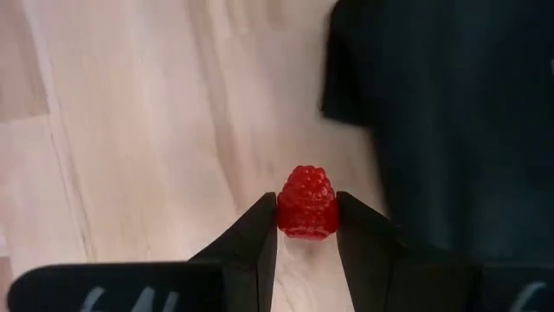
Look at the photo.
(1) If this photo were rotated 90 degrees counterclockwise, would the black cloth at pixel (439,78) end up nearer the bottom or top?
1. top
2. bottom
Solution: 1
(2) If this photo were placed immediately to the right of another photo, would the black cloth at pixel (439,78) be closer to the join than to this photo's outer edge?
1. yes
2. no
Solution: 2
